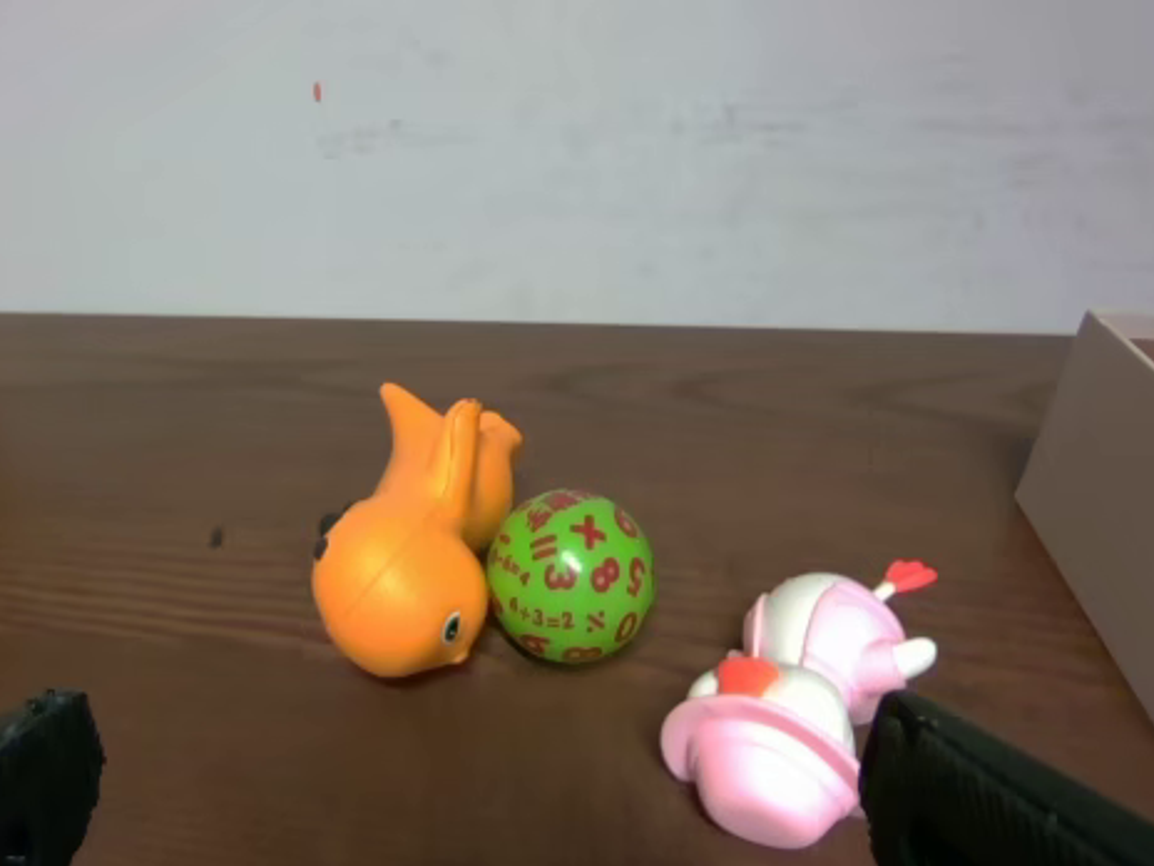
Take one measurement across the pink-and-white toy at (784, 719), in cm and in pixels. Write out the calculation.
Real span: about 9.9 cm
Edges: (729, 832), (853, 579)
Apparent span = sqrt((853 - 729)^2 + (832 - 579)^2) = 282 px
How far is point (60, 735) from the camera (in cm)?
9.0
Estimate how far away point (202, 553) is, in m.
0.399
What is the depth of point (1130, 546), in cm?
31.0
